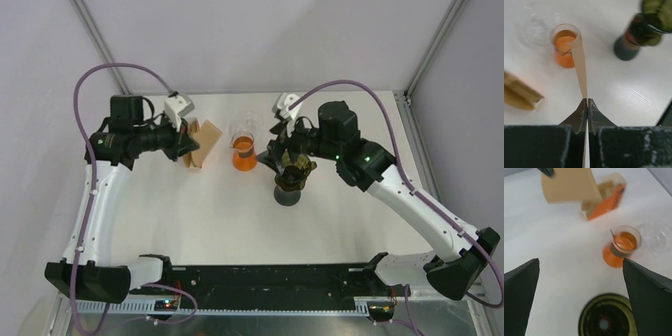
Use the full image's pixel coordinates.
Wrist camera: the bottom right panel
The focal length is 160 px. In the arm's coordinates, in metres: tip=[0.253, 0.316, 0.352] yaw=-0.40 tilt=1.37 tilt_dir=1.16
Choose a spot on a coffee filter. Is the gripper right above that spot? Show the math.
Coffee filter: at (567, 175)
Going straight down, the gripper lands at: (576, 304)
Error right in the image ≈ -0.020 m
Error up in the image ≈ 0.161 m
Image right, in the arm's axes = (cos(yaw), sin(yaw)) = (cos(-0.40), sin(-0.40)) = (0.921, -0.389)
Image up, in the arm's axes = (-sin(yaw), cos(yaw)) = (0.389, 0.921)
Move = error right × image right + error up × image up = -0.020 × (0.921, -0.389) + 0.161 × (0.389, 0.921) = (0.044, 0.156) m
Goal = tip + move = (0.253, 0.316) + (0.044, 0.156) = (0.297, 0.472) m
Distance to move = √(0.044² + 0.156²) = 0.162 m
Lined up (within 0.02 m)? 0.162 ≥ 0.02, so no
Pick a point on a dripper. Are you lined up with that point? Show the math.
Dripper: at (607, 321)
Going straight down, the gripper lands at: (576, 304)
Error right in the image ≈ 0.063 m
Error up in the image ≈ -0.047 m
Image right, in the arm's axes = (cos(yaw), sin(yaw)) = (cos(-0.40), sin(-0.40)) = (0.921, -0.389)
Image up, in the arm's axes = (-sin(yaw), cos(yaw)) = (0.389, 0.921)
Move = error right × image right + error up × image up = 0.063 × (0.921, -0.389) + (-0.047) × (0.389, 0.921) = (0.040, -0.068) m
Goal = tip + move = (0.253, 0.316) + (0.040, -0.068) = (0.293, 0.248) m
Distance to move = √(0.040² + (-0.068)²) = 0.079 m
Lined up (within 0.02 m)? 0.079 ≥ 0.02, so no
